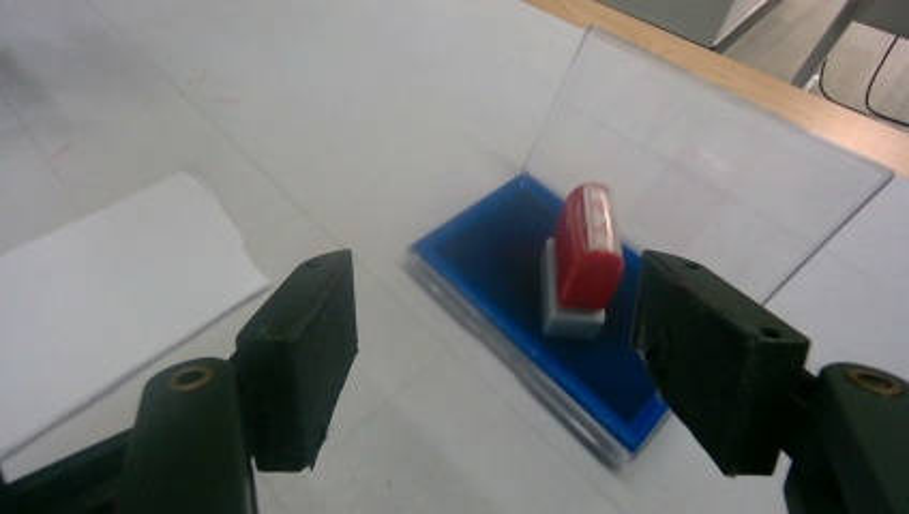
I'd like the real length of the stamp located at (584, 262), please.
approximately 6.6 cm
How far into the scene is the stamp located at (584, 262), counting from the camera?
approximately 17.8 cm
